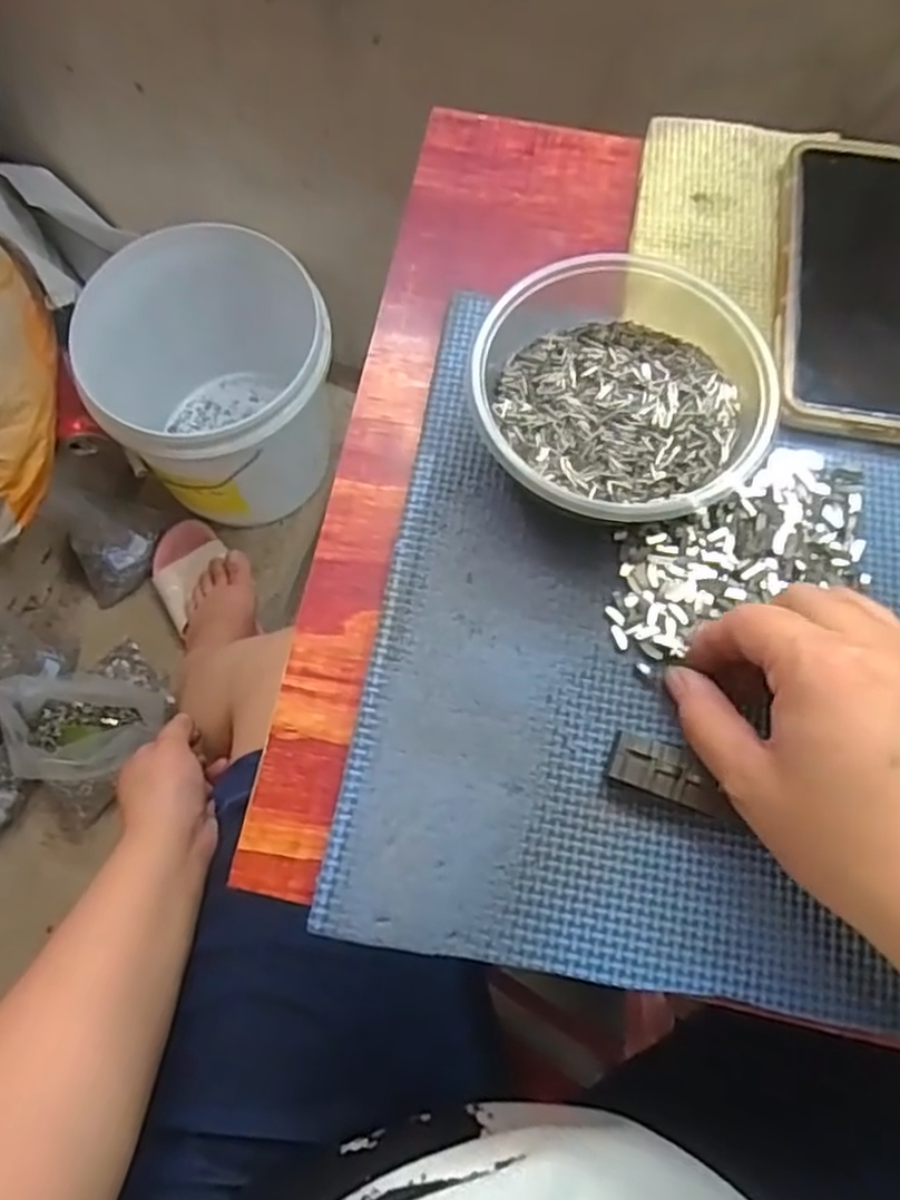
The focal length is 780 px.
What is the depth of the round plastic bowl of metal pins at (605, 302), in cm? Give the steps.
Endpoints: (470, 387), (779, 387)
Physical size ≈ 12.5 cm
Apparent size = 779 − 470 = 309 px
Depth = focal length × physical size / apparent size = 780 × 12.5 / 309 = 31.6 cm
